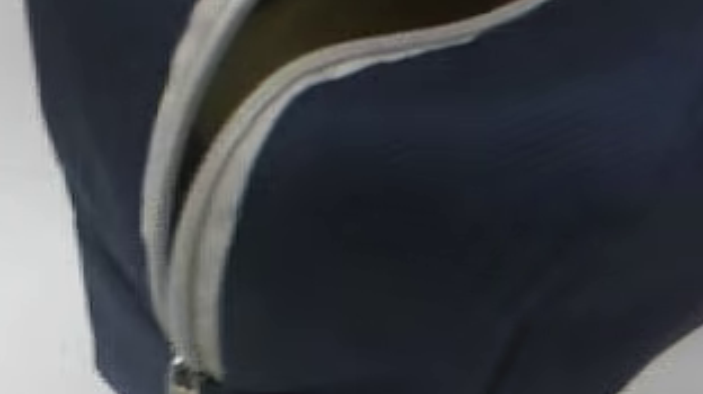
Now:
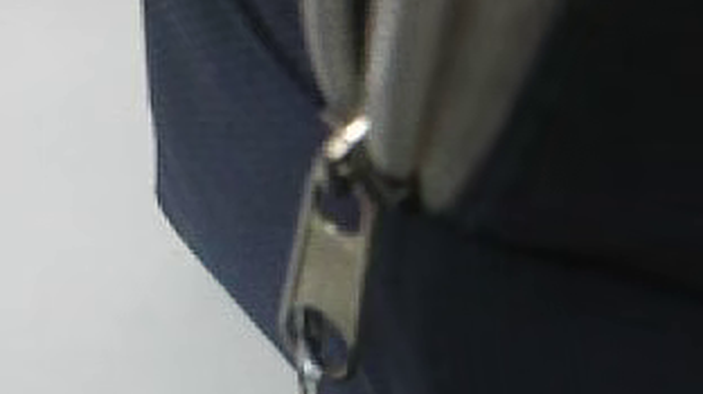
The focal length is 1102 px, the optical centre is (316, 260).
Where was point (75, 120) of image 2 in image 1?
[34, 312]
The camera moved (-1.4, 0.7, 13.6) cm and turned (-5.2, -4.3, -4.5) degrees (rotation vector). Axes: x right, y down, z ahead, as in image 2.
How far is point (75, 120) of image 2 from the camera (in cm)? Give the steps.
Match in image 1: (34, 312)
Lens distortion: small
With the camera's turn undone = (34, 312) rotated by (5.2, 4.3, 4.5) degrees = (121, 193)
Parallax in y = 193 - 120 = 73 px
Pixels from centre = 193 - 260 = -67 px
Depth = (focal length · move down - pixels from centre · move ahead) / parallax = (1102 · 0.7 - (-67) · 13.6) / 73 = (771.4 - (-911.2)) / 73 = 1682.6 / 73 = 23.0 cm
